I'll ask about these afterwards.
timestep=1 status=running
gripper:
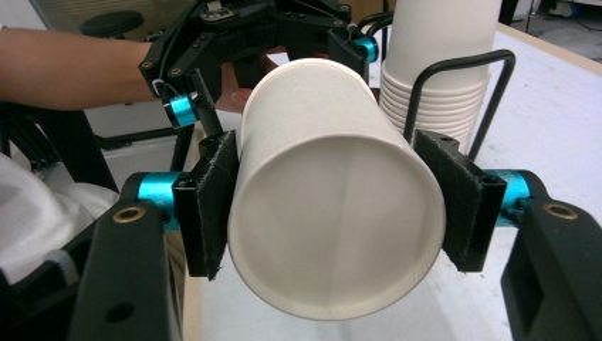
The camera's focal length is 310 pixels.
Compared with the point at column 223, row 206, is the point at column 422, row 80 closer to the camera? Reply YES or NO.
NO

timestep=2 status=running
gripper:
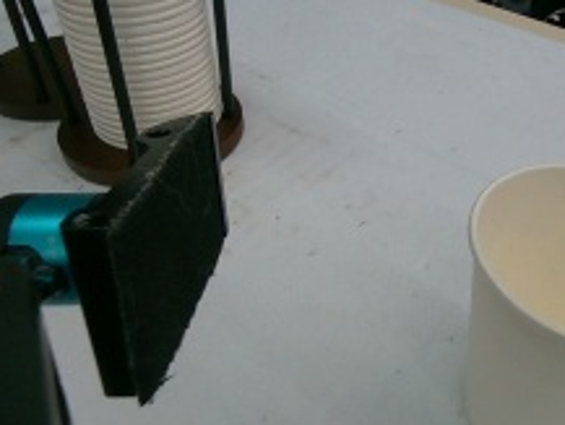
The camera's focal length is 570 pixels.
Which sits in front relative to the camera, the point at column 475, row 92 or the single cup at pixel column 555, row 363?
The single cup at pixel column 555, row 363

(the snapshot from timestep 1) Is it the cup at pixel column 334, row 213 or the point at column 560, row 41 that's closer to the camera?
The cup at pixel column 334, row 213

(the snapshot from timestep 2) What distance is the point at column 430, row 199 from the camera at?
12.0 inches

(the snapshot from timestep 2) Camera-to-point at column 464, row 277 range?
10.3 inches

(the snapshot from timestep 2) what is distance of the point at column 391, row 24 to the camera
18.7 inches

